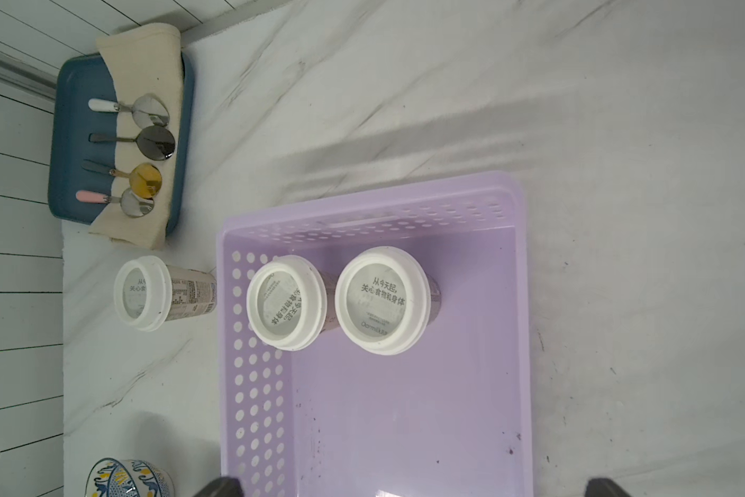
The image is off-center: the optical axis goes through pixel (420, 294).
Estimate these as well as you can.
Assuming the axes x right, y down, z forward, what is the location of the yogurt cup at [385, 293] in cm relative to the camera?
(-1.9, -0.1, 24.8)
